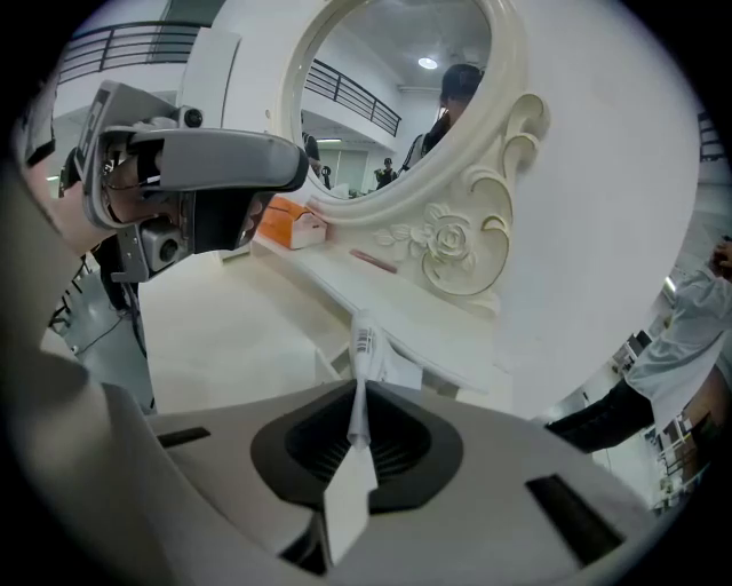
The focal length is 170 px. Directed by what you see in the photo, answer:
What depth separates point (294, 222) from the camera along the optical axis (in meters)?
0.283

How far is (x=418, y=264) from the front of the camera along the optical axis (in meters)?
0.271

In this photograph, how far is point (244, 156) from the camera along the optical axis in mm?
57

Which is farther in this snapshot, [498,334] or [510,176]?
[498,334]

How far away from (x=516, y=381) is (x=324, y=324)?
0.391m

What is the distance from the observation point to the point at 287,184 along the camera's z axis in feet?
0.263

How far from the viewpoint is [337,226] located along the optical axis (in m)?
0.338

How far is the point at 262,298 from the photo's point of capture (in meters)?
0.312

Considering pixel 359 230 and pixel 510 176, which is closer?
pixel 510 176

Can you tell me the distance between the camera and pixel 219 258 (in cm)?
35.6

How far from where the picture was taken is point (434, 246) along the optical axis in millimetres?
229

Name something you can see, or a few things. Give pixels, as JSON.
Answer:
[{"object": "small pulled-out drawer", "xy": [400, 370]}]

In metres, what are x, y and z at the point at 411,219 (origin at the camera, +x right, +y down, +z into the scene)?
(0.069, -0.110, 0.250)

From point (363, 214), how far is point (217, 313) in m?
0.318

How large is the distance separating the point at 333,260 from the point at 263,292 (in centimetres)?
16.5

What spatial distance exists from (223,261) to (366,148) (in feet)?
17.191

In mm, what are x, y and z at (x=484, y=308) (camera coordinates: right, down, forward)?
(176, 27, 228)

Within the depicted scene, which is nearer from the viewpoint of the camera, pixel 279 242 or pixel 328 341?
pixel 328 341
